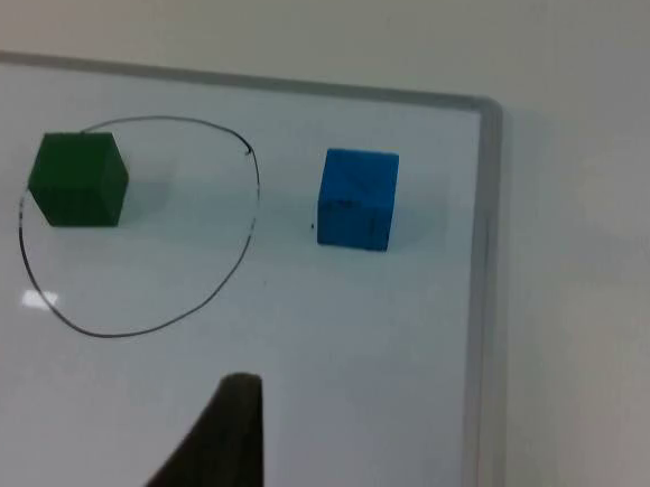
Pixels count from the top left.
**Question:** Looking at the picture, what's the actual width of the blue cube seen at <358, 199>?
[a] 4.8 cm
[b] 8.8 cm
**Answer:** [a]

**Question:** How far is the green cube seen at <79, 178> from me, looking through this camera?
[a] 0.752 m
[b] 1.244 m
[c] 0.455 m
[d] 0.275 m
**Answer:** [c]

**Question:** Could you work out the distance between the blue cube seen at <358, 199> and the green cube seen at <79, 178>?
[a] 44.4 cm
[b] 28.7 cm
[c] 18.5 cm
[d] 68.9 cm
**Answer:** [c]

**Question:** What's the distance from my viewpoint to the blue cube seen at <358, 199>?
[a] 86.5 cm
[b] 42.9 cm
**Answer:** [b]

